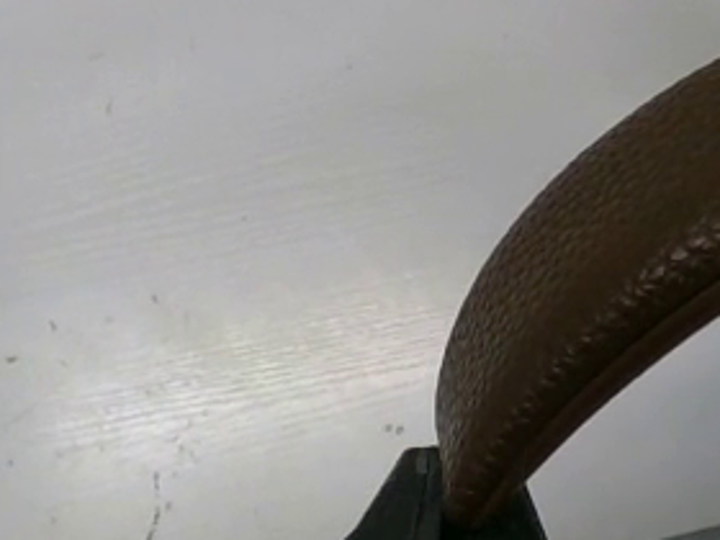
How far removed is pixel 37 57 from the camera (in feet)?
1.75

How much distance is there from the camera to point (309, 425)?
49.5 cm

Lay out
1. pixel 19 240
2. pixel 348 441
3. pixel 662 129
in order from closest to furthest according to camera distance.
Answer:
1. pixel 662 129
2. pixel 348 441
3. pixel 19 240

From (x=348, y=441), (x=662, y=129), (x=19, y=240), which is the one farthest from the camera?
(x=19, y=240)

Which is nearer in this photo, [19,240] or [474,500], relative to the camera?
[474,500]

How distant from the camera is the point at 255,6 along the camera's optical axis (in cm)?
52.5

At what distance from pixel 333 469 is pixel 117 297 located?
0.442 feet

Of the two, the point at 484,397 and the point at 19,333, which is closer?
the point at 484,397

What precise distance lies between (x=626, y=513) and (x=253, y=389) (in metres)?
0.19

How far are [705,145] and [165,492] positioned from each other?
437 millimetres

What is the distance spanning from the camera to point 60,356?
0.51m

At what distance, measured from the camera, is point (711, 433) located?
0.47 meters

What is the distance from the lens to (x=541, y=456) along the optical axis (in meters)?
0.11

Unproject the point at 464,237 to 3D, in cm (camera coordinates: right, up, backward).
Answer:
(5.2, 1.5, -49.7)

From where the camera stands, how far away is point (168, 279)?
0.51 metres

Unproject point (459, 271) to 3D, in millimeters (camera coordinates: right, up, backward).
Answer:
(49, -1, -495)

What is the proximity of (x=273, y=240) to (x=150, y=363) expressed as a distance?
85 millimetres

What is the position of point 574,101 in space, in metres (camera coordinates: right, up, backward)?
(0.106, 0.083, -0.499)

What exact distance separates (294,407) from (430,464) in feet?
1.20

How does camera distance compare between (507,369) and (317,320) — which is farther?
(317,320)

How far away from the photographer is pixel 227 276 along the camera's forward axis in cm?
50.9

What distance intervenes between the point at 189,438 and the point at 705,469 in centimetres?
25.2

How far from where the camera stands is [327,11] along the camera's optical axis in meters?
0.52
